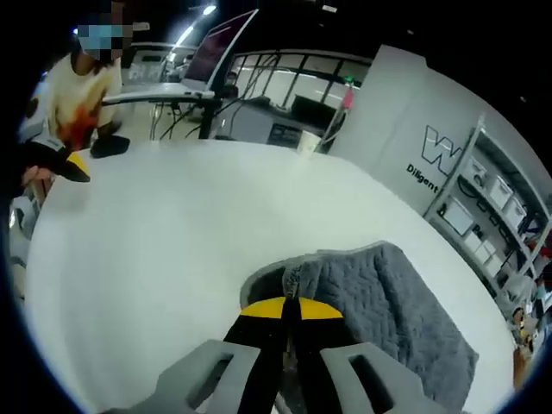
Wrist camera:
Checking the grey quilted towel located at <392, 302> against the point at <158, 290>, the one with less depth is the point at <158, 290>.
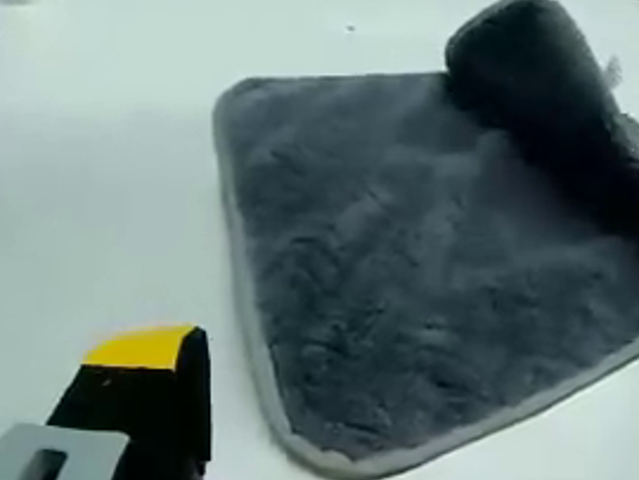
Checking the point at <346, 138> against the point at <289, 232>, the one with less depth is the point at <289, 232>.
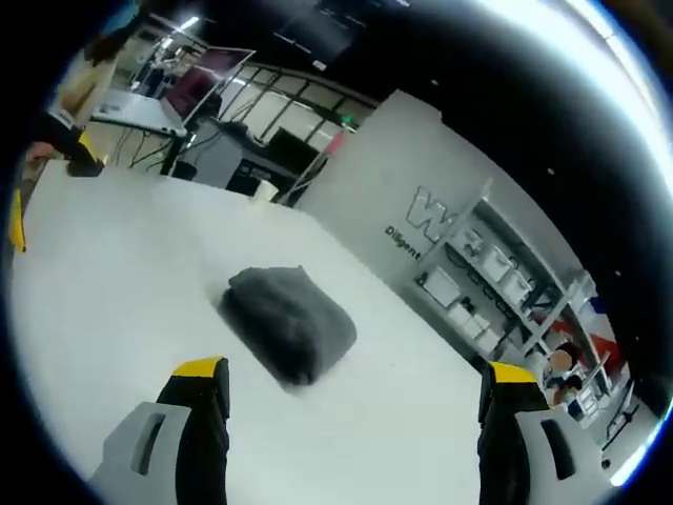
Checking the point at <292, 87> against the towel located at <289, 321>, the one with less depth is the towel located at <289, 321>.
